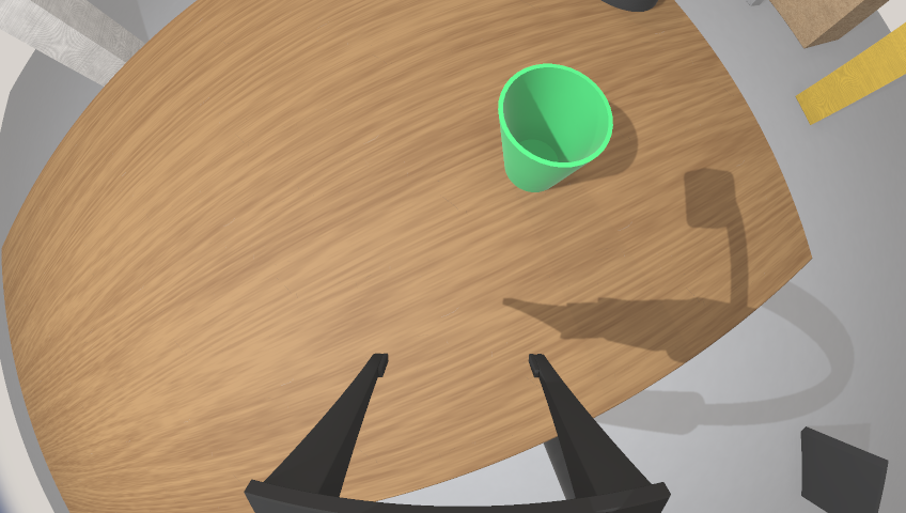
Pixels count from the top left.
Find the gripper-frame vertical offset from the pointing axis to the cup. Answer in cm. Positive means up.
12.9
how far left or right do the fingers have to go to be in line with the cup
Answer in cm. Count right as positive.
7.6
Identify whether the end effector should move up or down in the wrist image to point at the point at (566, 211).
up
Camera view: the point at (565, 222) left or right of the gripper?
right
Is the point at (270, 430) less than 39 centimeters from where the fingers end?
yes
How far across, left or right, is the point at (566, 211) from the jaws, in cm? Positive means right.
9.4
